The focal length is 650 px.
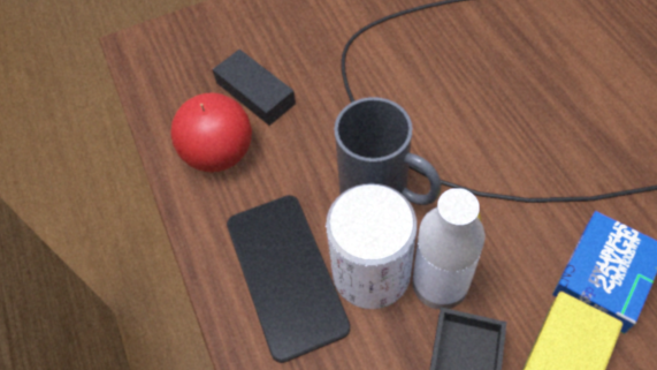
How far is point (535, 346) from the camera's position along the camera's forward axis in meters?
0.55

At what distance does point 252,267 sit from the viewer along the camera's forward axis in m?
0.63

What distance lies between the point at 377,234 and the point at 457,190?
7.6 centimetres

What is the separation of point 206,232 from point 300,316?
134mm

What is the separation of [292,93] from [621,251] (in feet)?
1.20

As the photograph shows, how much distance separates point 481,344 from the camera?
586mm

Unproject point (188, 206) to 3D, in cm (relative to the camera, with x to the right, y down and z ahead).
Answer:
(-14.5, 2.2, 67.6)

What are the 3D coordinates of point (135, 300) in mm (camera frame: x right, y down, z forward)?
(-417, 247, 1426)

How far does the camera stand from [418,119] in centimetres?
71.5

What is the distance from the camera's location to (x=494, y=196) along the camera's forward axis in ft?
2.15

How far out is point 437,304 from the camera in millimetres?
596

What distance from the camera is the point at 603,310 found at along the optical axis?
22.59 inches

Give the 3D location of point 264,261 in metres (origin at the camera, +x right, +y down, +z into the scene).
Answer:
(-0.062, 0.073, 0.632)

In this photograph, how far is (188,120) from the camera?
641 millimetres

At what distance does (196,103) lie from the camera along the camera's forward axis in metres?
0.65
